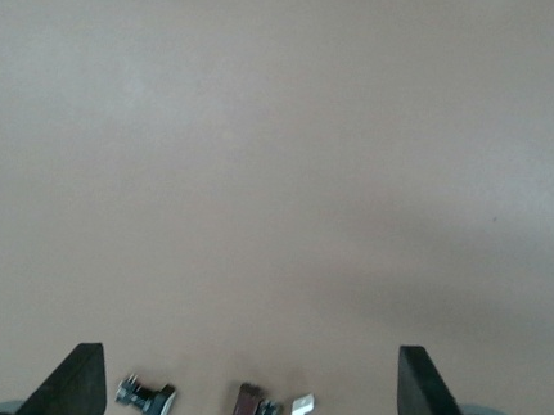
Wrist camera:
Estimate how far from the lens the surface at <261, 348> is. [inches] about 24.0 inches
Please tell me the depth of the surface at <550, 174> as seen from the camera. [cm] about 58.1 centimeters
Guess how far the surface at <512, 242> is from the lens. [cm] about 59.0 centimeters
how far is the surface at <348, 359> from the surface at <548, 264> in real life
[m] about 0.265 meters
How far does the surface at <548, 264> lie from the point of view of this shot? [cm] about 59.3 centimeters
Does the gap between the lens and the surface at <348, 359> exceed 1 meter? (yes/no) no
